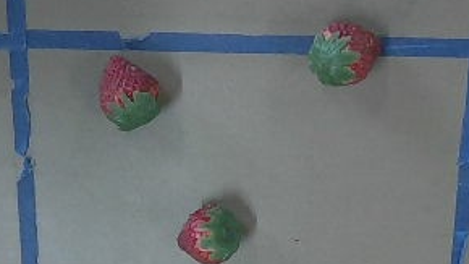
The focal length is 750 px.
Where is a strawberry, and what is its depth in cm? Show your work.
Location: (343, 52)
Edges: (328, 83), (357, 25)
Apparent size = √((357 − 328)² + (83 − 25)²) = 65 px
Actual size ≈ 3.2 cm
Distance from the camera = focal length × actual size / apparent size = 750 × 3.2 / 65 = 36.9 cm
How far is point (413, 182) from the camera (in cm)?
40.9
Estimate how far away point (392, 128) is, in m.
0.40
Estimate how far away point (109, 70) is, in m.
0.38
